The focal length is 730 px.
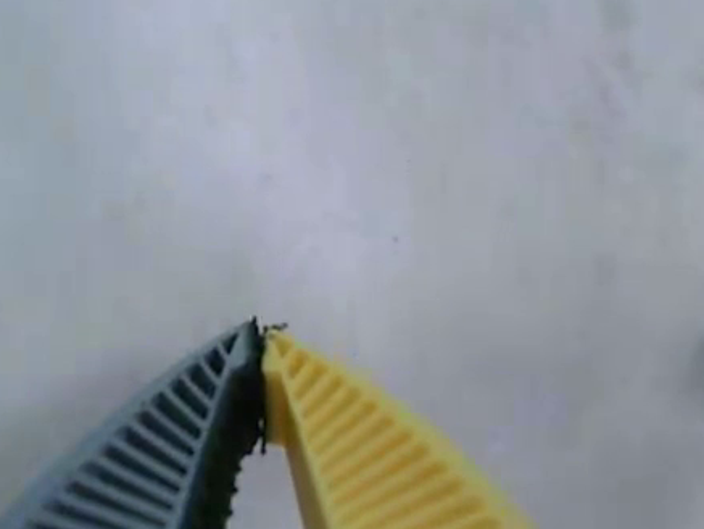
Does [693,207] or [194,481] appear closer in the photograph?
[194,481]

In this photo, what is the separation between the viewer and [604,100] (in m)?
0.170

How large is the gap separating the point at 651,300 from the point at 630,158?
0.032 metres

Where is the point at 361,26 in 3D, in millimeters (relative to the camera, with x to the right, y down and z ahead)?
(2, -57, 173)

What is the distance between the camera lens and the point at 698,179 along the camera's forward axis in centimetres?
16.7

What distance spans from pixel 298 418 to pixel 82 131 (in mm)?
96

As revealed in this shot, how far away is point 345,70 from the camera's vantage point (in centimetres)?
17.0

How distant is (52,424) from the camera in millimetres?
152

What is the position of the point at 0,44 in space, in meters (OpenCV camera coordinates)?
(-0.085, -0.053, 0.170)

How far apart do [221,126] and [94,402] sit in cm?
6.7

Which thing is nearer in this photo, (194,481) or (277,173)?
(194,481)

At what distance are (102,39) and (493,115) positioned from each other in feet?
0.313

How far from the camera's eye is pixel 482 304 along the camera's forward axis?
0.159 metres

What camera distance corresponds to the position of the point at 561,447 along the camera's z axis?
0.153m

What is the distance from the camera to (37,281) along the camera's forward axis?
15.8 centimetres

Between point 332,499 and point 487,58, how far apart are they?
0.380 ft

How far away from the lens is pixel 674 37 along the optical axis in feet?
0.572

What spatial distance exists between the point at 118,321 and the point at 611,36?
13.2 cm

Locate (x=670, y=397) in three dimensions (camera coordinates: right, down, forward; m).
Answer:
(0.065, 0.027, 0.156)

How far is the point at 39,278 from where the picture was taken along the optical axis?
0.519ft
